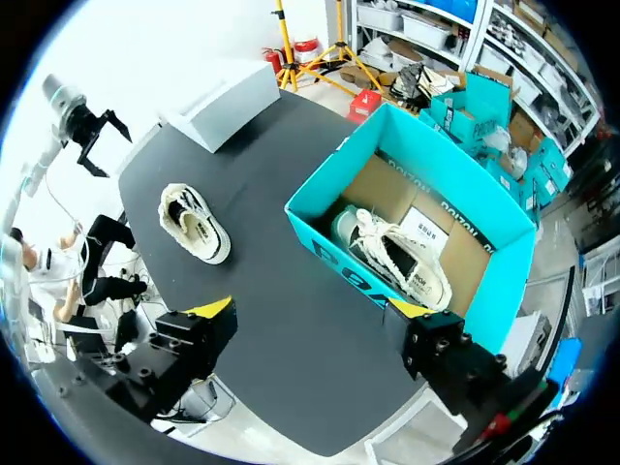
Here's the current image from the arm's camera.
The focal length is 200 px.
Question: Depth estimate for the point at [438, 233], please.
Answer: I'd say 38.4cm.

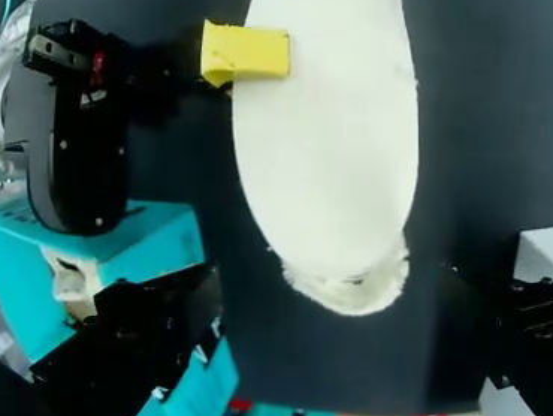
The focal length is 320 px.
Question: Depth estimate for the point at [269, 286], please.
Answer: I'd say 36.2cm.

